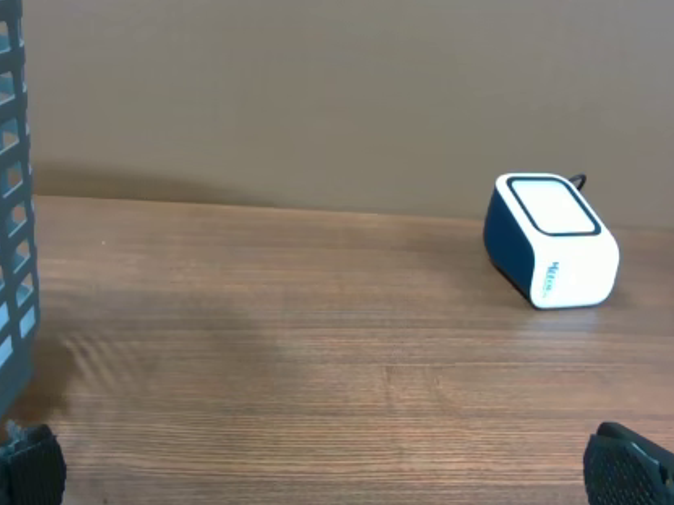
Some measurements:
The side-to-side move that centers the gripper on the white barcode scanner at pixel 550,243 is 19.5 centimeters to the right.
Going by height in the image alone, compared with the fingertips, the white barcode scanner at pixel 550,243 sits higher.
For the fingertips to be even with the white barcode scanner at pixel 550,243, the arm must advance 35.1 centimeters.
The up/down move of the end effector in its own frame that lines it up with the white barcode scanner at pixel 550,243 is 11.1 centimeters down.
